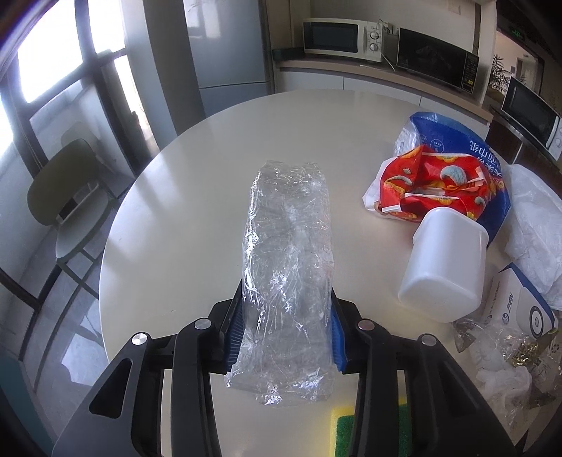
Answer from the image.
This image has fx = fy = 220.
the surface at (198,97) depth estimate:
120 cm
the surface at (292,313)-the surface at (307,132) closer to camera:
the surface at (292,313)
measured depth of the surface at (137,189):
26 cm
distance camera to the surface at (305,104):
40 cm
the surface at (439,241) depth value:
11 cm
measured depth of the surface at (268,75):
92 cm
